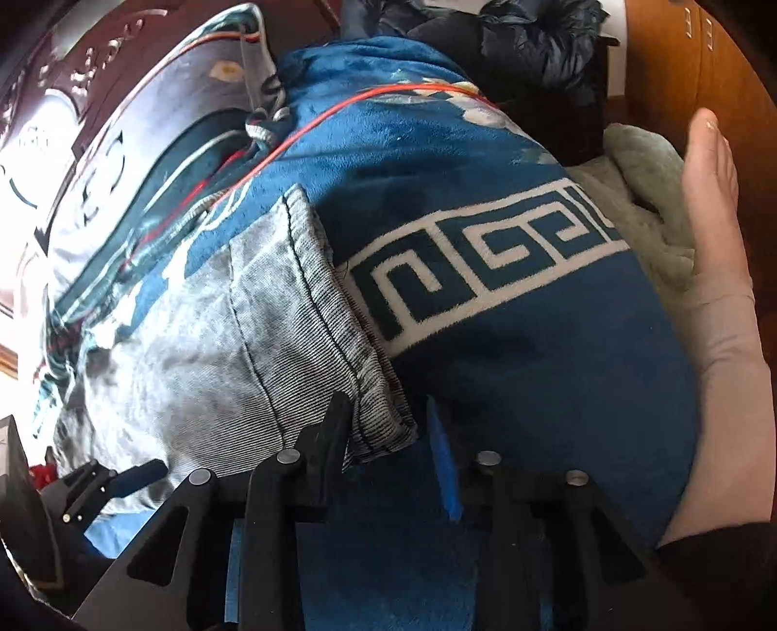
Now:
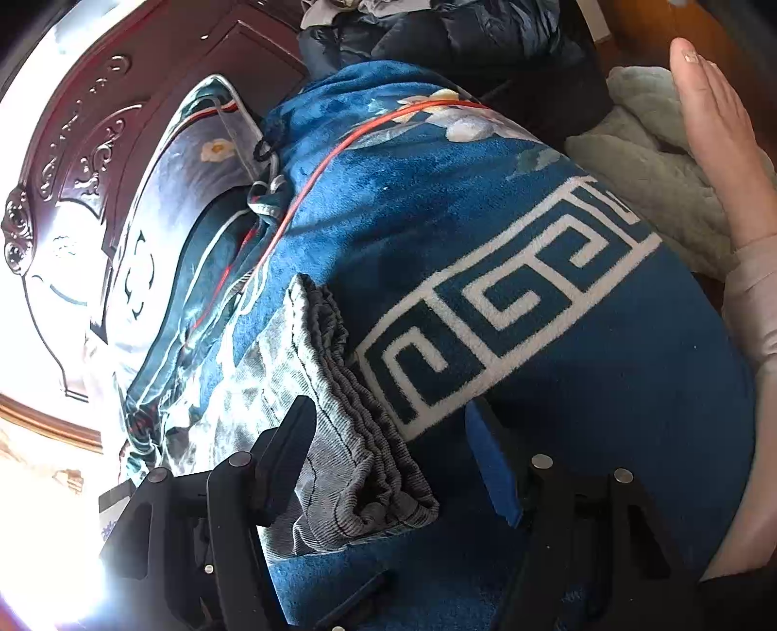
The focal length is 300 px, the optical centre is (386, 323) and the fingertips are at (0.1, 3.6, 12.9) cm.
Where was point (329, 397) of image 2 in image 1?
[331, 287]
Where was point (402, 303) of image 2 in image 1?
[402, 228]
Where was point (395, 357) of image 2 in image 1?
[387, 274]
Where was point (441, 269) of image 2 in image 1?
[444, 210]
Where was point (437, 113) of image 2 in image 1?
[458, 97]
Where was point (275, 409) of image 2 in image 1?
[240, 311]
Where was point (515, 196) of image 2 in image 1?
[517, 176]
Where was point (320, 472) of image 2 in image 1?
[276, 386]
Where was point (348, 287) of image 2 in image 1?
[342, 210]
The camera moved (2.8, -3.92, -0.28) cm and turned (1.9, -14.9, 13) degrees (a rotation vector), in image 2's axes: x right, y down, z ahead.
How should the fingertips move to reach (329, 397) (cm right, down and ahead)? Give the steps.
In image 1: (331, 287)
Lens distortion: small
Without the rotation = (331, 287) rotated by (-1.9, 14.9, -13) degrees = (404, 302)
Parallax in y = 302 - 397 = -95 px
Pixels from centre = 302 - 323 = -21 px
Depth = (focal length × move down - pixels from centre × move ahead) / parallax = (300 × (-3.92) - (-21) × (-0.28)) / (-95) = (-1176 - 5.88) / (-95) = -1181.88 / (-95) = 12.4 cm
Right of the camera ≈ -2.5 cm
Down from the camera ≈ 3.2 cm
From the fingertips = (right, down, depth) - fingertips = (-2.5, 3.2, 12.4) - (0.1, 3.6, 12.9) = (-2.6, -0.4, -0.5) cm
Between the fingers? maybe
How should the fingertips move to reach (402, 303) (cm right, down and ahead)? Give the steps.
In image 1: (402, 228)
Lens distortion: small
Without the rotation = (402, 228) rotated by (-1.9, 14.9, -13) degrees = (460, 225)
Parallax in y = 225 - 303 = -78 px
Pixels from centre = 225 - 323 = -98 px
Depth = (focal length × move down - pixels from centre × move ahead) / parallax = (300 × (-3.92) - (-98) × (-0.28)) / (-78) = (-1176 - 27.44) / (-78) = -1203.44 / (-78) = 15.4 cm
Right of the camera = (x - centre x) × depth / focal length = (402 - 386) × 15.4 / 300 = 0.8 cm
Down from the camera = (y - centre y) × depth / focal length = (303 - 323) × 15.4 / 300 = -1.0 cm
From the fingertips = (right, down, depth) - fingertips = (0.8, -1.0, 15.4) - (0.1, 3.6, 12.9) = (0.7, -4.6, 2.5) cm
Between the fingers? no
